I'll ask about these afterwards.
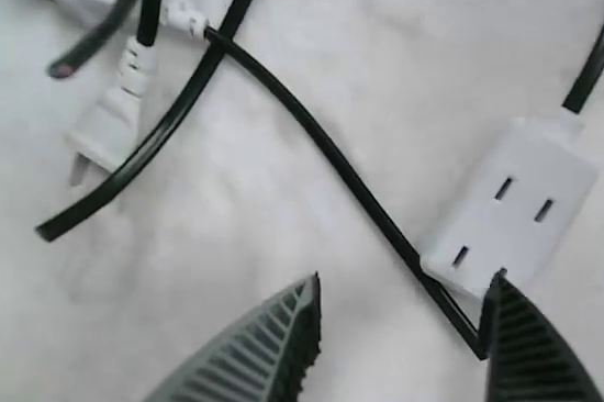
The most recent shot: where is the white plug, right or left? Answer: left
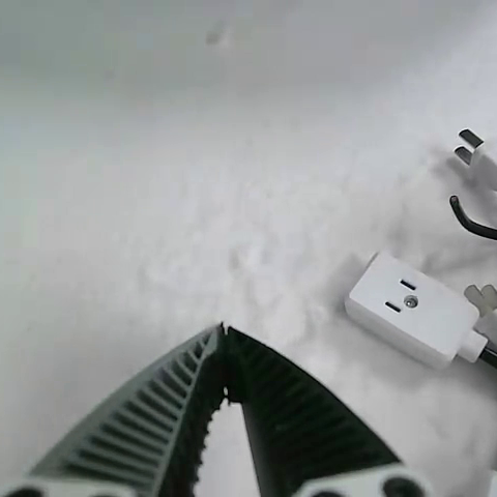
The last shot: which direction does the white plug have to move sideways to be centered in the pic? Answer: left
